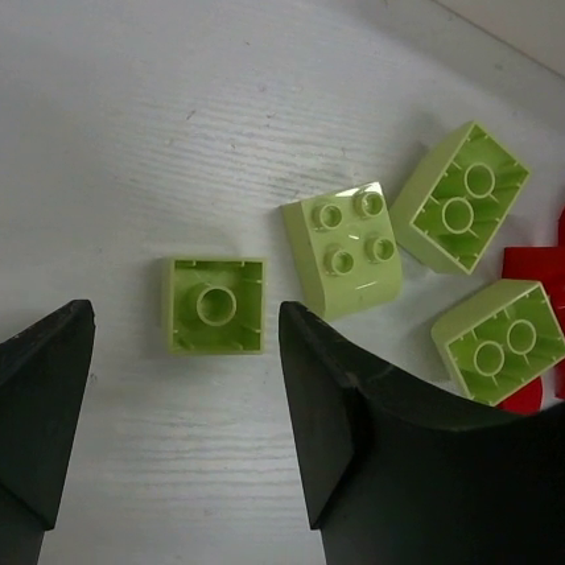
**Question:** From the camera's view, does the lime green brick at column 339, row 231 sit to the right or to the left of the curved lime brick at column 449, row 211?
**Answer:** left

**Question:** Would a 2 centimetres advance of the gripper push its fingertips past the spot where they're even with the curved lime brick at column 449, row 211? Return a boolean.
**Answer:** false

